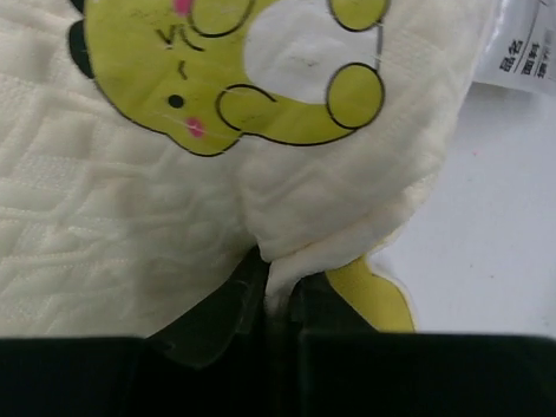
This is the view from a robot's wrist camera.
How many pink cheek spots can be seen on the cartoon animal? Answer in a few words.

Two pink spots

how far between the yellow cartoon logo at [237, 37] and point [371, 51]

2.8 cm.

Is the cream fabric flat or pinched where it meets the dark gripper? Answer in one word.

Pinched

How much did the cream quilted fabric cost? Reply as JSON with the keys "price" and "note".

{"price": null, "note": "The price can't be told from the photo."}

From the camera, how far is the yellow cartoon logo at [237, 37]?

9.4 cm.

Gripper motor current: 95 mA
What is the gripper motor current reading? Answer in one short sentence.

The gripper motor current is 95 mA.

